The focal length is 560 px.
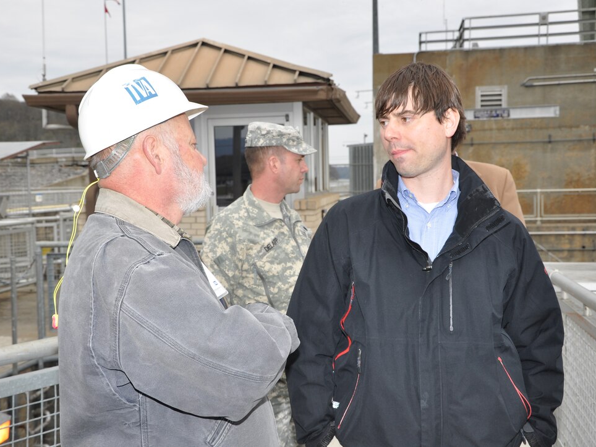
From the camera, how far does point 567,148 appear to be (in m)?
19.8

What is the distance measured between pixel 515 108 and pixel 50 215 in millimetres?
16269

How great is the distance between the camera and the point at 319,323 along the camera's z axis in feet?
7.12

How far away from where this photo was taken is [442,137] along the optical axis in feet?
7.29

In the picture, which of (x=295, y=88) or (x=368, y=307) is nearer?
(x=368, y=307)

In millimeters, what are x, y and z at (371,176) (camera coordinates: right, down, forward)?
(3138, -2014, 24235)

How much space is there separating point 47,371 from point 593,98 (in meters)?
21.3

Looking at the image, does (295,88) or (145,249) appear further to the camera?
(295,88)

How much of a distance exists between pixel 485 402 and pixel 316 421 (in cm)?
61

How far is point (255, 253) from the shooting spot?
3.50 meters

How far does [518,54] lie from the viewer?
781 inches

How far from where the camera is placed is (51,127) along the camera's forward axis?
13.6 m

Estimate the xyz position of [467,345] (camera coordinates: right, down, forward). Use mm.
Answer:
(581, 421, 1951)

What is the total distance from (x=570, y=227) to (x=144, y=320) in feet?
57.5

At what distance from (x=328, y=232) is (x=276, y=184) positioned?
1.66 m

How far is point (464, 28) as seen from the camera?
2011 cm

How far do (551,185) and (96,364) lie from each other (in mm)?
20878

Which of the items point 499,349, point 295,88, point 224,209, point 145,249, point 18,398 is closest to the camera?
point 145,249

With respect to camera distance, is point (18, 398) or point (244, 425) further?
point (18, 398)

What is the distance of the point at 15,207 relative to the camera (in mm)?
20822

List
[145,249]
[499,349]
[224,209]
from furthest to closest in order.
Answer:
[224,209] > [499,349] > [145,249]

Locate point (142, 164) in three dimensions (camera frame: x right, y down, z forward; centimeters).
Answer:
(-48, -18, 174)

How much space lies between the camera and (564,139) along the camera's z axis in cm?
1979
